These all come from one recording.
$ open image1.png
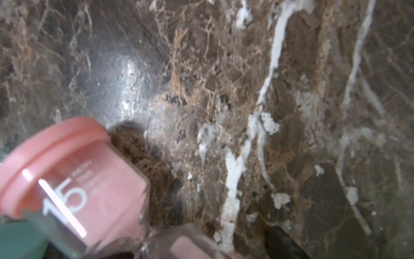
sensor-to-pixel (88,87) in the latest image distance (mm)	92
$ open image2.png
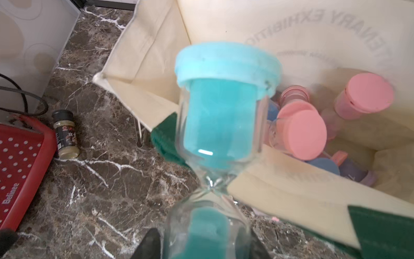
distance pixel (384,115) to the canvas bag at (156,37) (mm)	287
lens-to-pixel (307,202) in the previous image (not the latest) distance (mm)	97
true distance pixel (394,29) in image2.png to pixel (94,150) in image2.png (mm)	506
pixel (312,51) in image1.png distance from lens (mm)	95
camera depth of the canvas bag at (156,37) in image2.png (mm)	186
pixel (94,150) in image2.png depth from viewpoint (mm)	398
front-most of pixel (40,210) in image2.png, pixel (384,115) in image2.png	pixel (384,115) in image2.png
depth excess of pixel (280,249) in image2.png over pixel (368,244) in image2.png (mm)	180
